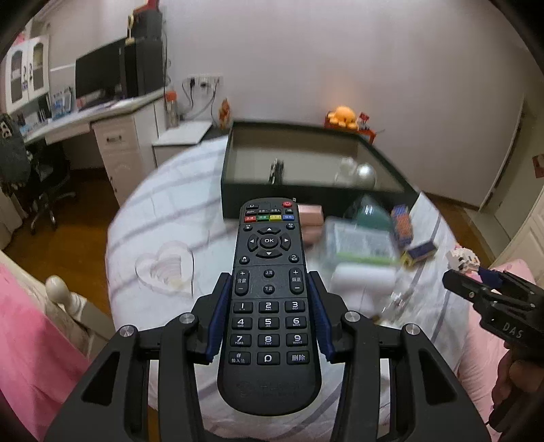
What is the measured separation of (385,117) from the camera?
1.298 metres

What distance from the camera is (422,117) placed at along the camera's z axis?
123.8cm

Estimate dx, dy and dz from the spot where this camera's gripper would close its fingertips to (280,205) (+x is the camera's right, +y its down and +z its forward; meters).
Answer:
(0.010, -0.049, 0.029)

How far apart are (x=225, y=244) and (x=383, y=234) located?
18.1 centimetres

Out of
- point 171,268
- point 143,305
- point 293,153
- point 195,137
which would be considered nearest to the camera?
point 143,305

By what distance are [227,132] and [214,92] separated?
31.5cm

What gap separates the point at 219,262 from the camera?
0.674ft

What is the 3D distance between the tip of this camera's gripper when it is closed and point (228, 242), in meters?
0.105

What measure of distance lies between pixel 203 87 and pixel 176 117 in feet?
0.899

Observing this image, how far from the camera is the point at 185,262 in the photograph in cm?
19.9

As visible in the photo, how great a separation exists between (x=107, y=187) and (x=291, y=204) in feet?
6.235

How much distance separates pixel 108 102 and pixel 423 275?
5.330ft

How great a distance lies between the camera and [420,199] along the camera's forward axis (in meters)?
0.345

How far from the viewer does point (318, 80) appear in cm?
114.9

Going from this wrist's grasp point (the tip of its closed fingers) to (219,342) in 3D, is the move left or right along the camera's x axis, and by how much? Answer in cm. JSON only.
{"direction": "left", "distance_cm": 2.0}

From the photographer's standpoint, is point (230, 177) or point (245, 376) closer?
point (245, 376)

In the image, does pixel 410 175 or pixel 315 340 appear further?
pixel 410 175

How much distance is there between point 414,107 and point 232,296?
1.908 meters

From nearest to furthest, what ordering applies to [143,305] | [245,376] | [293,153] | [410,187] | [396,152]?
[245,376]
[143,305]
[410,187]
[293,153]
[396,152]

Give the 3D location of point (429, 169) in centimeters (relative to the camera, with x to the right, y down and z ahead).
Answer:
(162.0, -54.4, 157.6)

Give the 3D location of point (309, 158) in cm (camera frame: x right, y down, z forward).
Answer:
(8.4, -12.8, 39.5)

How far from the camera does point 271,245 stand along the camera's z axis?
0.423 ft

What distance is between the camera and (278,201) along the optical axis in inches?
6.40

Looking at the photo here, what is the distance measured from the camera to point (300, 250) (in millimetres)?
127

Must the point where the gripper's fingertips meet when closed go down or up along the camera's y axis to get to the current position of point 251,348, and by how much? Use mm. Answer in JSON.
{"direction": "down", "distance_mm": 20}

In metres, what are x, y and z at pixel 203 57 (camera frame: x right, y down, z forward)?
(-0.417, -1.098, 1.010)

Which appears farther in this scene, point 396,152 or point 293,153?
point 396,152
